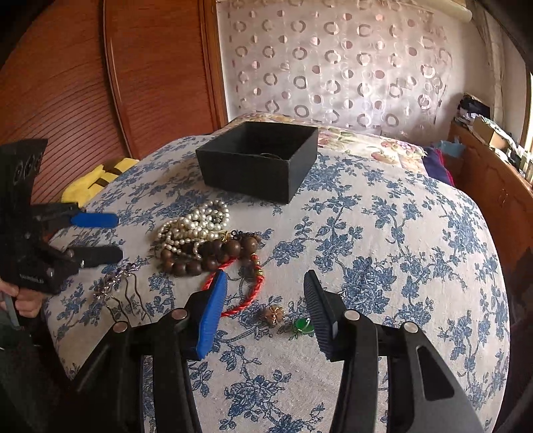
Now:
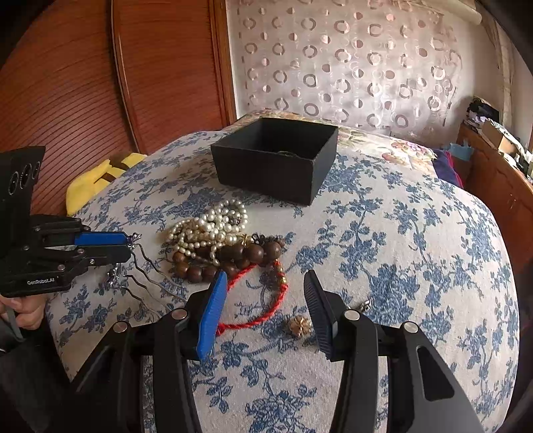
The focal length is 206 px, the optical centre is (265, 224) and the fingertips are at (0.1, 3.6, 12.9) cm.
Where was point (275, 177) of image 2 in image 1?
[255, 178]
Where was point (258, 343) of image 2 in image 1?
[236, 331]
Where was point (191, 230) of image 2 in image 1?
[177, 229]
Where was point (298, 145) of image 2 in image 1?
[279, 147]
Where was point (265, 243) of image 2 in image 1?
[243, 238]
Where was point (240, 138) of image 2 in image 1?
[223, 142]
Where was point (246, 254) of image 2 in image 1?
[225, 249]
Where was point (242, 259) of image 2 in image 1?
[221, 254]
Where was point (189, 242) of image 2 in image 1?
[175, 240]
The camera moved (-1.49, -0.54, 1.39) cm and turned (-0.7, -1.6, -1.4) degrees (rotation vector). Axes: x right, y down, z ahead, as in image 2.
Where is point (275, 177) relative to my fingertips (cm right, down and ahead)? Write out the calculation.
In image 1: (255, 178)
Lens distortion: too large to triangulate
Depth by eye ≈ 21.5 cm
Right of the camera ≈ 1.1 cm
Down from the camera ≈ -5.1 cm
Offset = (right, down, depth) - fingertips = (1.1, -5.1, 21.5) - (0.1, 3.6, 12.9) = (1.0, -8.7, 8.6) cm
Between the fingers? no
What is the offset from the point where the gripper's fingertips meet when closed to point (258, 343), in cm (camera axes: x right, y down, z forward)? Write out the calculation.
In image 1: (236, 331)
Lens distortion: too large to triangulate
Depth by eye ≈ 12.5 cm
Right of the camera ≈ -0.5 cm
Down from the camera ≈ 8.2 cm
Offset = (right, down, depth) - fingertips = (-0.5, 8.2, 12.5) - (0.1, 3.6, 12.9) = (-0.6, 4.6, -0.4) cm
Between the fingers? no
